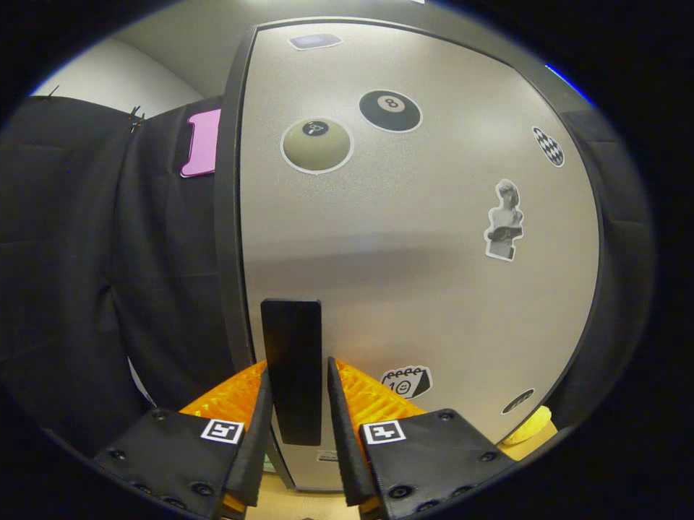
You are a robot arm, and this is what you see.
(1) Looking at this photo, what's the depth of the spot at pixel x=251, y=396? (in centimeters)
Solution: 8.2 cm.
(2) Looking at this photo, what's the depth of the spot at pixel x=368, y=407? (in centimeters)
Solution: 8.1 cm.
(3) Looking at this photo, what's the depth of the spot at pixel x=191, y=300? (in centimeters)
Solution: 69.2 cm.
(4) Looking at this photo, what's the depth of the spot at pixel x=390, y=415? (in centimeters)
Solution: 7.3 cm.
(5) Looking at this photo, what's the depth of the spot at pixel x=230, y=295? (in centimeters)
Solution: 13.4 cm.
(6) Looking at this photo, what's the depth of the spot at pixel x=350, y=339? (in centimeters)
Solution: 14.3 cm.
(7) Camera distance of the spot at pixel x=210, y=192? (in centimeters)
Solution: 70.9 cm.
